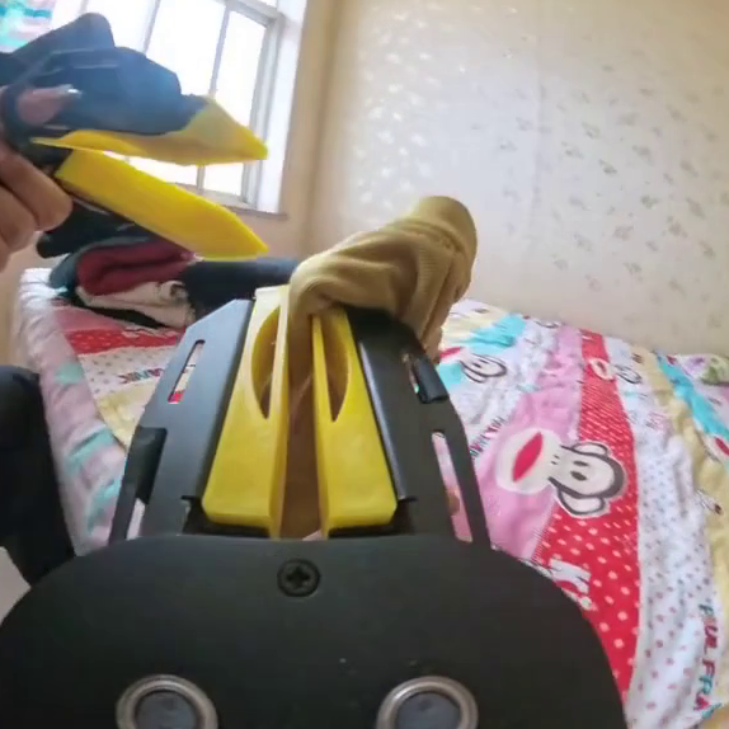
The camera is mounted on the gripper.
Between the spot at column 461, row 144 and the spot at column 107, row 404, the greater distance from the camera belongs to the spot at column 461, row 144.
The spot at column 191, row 596 is at a depth of 0.04 meters.
In this image, the depth of the spot at column 575, row 446 is roughly 0.60 meters.
Measured from the camera, the spot at column 550, row 307 is 1.81 meters away.
The spot at column 441, row 133 has a depth from the camera of 1.87 meters.
Seen from the camera, the spot at column 492, row 233 lies at a depth of 1.89 meters.
The distance of the spot at column 461, row 144 from the spot at column 492, row 233 is about 0.57 meters.
